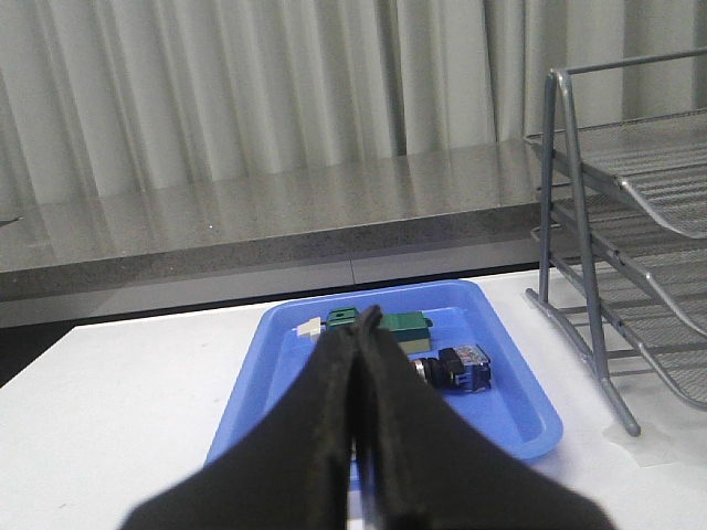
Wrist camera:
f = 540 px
> Camera-wise, the surface at (302,104) or the surface at (147,248), which is closer?
the surface at (147,248)
> distance from camera to the surface at (50,191)?
51.7 in
> I need to know which is nearer the camera, the surface at (149,133) or the surface at (30,369).
the surface at (30,369)
> Say how far the surface at (302,104) is from the surface at (472,255).
27.9 in
> How far away from the viewer does the surface at (472,255) sit?
29.6 in
> How far is the surface at (500,260) from where the picture was taken?
29.7 in
> How far does the surface at (500,260) sit from the surface at (149,133)?
37.1 in
